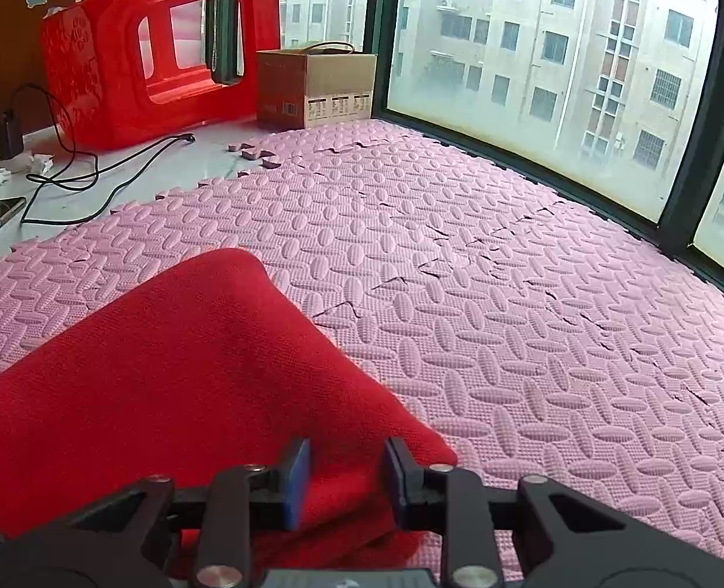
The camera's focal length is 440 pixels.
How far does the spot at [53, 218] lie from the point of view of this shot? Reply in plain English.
Roughly 16.0 inches from the viewpoint.

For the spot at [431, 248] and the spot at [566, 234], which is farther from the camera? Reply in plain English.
the spot at [566, 234]

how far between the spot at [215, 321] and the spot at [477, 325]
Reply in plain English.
My estimate is 7.6 inches.

